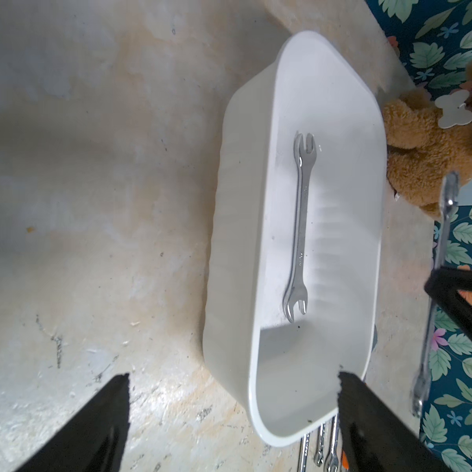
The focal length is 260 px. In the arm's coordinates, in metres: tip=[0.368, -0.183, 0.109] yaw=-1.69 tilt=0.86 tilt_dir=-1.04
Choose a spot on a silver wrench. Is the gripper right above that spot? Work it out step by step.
Silver wrench: pixel (305, 154)
Going straight down, the gripper lands at: (141, 324)
Offset right in the image ≈ 0.153 m
Offset up in the image ≈ 0.125 m
Image right, in the arm's axes = (cos(yaw), sin(yaw)) = (cos(-1.69), sin(-1.69)) = (-0.119, -0.993)
Image up, in the arm's axes = (-sin(yaw), cos(yaw)) = (0.993, -0.119)
Move = offset right · image right + offset up · image up = 0.153 · (-0.119, -0.993) + 0.125 · (0.993, -0.119) = (0.106, -0.167) m
Target = tip + move = (0.368, -0.183) + (0.106, -0.167) = (0.474, -0.350) m
Length of the move = √(0.106² + (-0.167)²) = 0.198 m
Lined up (within 0.02 m)? 0.198 ≥ 0.02, so no
